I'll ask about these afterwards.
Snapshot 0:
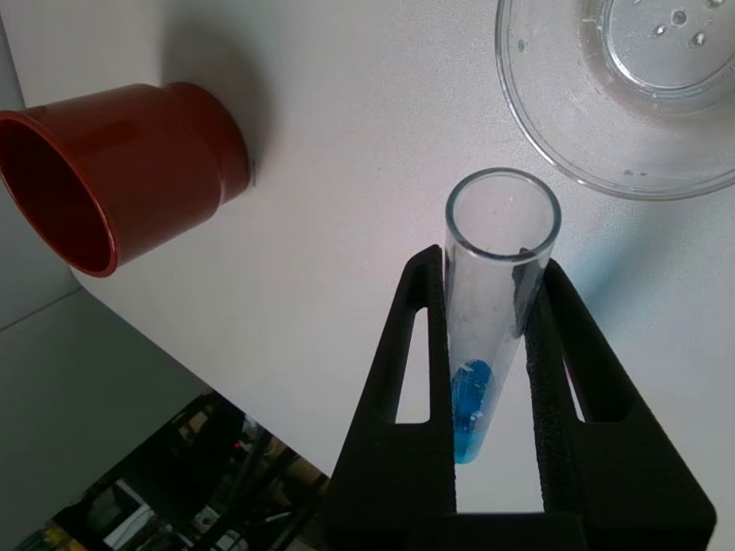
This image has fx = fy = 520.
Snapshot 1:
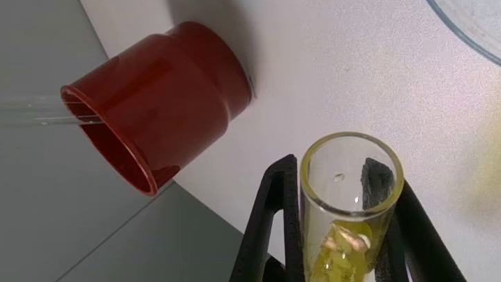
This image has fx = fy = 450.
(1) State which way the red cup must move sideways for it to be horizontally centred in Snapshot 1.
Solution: right
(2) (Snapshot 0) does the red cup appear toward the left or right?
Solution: left
